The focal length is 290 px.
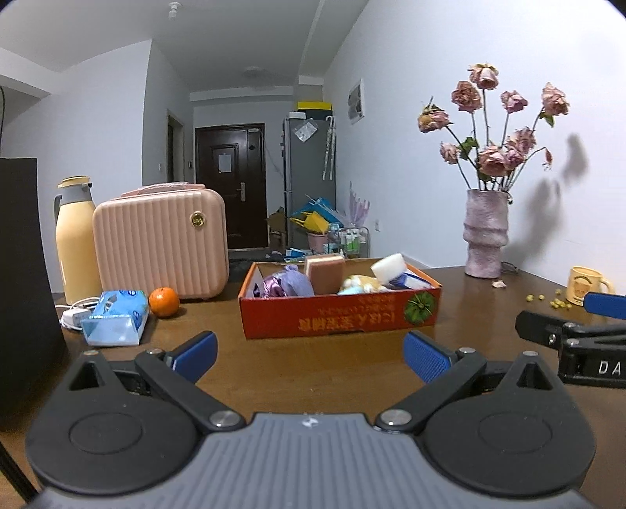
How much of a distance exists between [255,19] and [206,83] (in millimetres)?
1945

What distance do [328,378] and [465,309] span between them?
0.341m

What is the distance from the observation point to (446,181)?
1.203m

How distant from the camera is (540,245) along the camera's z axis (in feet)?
2.282

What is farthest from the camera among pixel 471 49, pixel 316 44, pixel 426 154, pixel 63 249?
pixel 316 44

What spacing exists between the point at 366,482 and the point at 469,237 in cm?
80.7

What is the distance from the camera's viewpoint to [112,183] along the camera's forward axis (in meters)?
2.306

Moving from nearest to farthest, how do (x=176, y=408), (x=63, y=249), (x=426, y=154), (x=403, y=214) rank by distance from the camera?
1. (x=176, y=408)
2. (x=63, y=249)
3. (x=426, y=154)
4. (x=403, y=214)

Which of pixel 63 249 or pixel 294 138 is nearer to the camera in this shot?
pixel 63 249

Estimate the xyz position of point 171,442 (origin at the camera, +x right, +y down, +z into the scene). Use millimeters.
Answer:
(-29, 37, 47)

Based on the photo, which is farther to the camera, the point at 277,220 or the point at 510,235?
the point at 277,220

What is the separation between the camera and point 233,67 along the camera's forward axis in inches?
125.64

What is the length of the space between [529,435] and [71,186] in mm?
806

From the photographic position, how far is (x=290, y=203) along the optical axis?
3.168 m

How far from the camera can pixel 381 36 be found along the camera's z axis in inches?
60.99

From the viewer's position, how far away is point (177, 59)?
8.688 ft

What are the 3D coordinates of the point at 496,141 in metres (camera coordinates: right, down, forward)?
(0.655, -0.425, 0.823)

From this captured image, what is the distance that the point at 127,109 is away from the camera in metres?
2.165

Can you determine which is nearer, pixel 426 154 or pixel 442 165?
pixel 442 165

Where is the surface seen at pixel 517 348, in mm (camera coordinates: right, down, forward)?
(324, 136, 362)

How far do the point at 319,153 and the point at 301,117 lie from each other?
466 millimetres

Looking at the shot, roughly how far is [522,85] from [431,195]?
0.760m

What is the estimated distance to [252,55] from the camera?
2917mm
